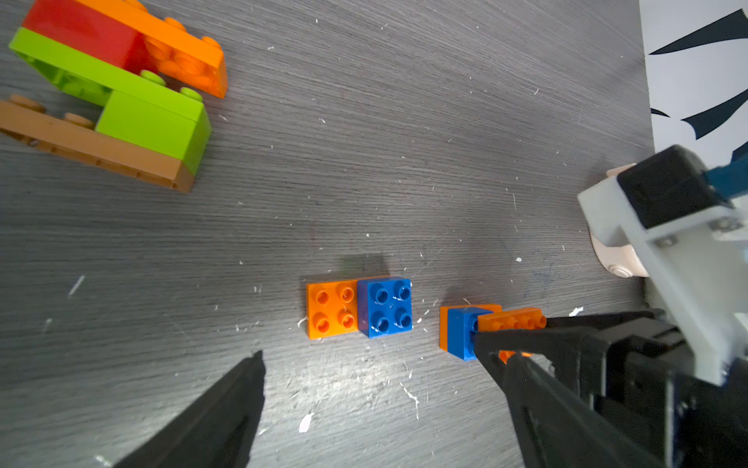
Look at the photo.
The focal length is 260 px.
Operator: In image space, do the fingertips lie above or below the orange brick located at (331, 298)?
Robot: Below.
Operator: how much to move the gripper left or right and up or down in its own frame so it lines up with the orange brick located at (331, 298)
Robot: Left 1.2 inches, down 1.1 inches.
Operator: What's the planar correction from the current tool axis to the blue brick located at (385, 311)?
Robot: Right 0.2 inches, down 1.2 inches.
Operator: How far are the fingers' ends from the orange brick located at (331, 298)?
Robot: 3.1 inches.
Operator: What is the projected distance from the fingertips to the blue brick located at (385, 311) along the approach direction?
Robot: 2.4 inches.
